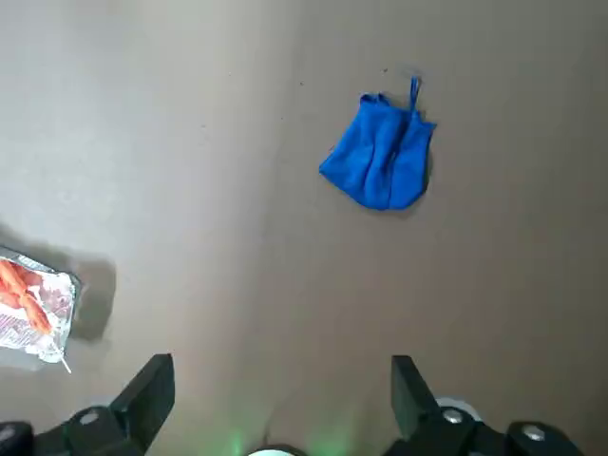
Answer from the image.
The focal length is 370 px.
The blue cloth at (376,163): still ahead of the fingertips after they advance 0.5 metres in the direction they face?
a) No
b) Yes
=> a
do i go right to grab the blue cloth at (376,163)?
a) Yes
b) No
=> a
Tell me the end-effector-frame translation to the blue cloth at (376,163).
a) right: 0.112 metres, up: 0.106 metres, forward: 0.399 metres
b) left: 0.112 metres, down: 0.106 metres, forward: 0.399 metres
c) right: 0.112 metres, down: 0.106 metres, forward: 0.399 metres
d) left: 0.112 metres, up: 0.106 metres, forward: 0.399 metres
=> a
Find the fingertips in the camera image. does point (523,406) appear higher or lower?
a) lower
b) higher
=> a
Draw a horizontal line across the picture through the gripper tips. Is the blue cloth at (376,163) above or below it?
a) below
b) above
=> b
